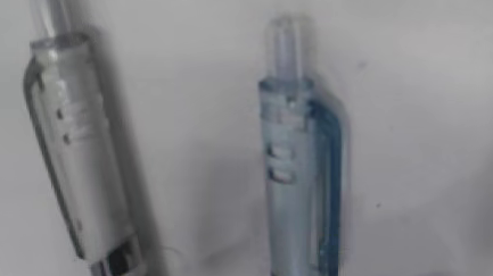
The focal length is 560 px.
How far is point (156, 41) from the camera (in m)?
0.111
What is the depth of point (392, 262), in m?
0.127
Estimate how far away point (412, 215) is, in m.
0.122
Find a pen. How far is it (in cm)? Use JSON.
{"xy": [301, 130], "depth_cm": 10.8}
